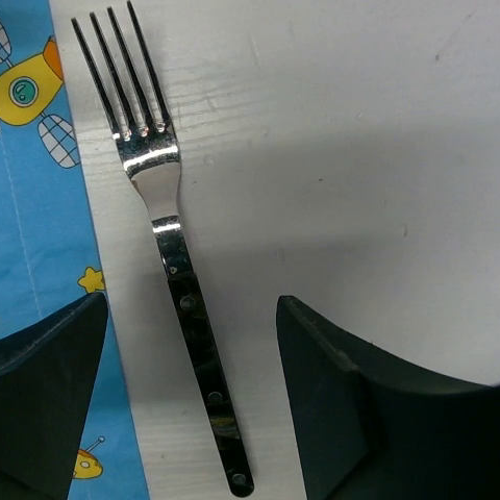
Only counting the approach direction, the metal fork is forward of the fingertip plane by 5.3 cm.
The TCP must translate sideways to align with the metal fork, by 1.7 cm to the left.
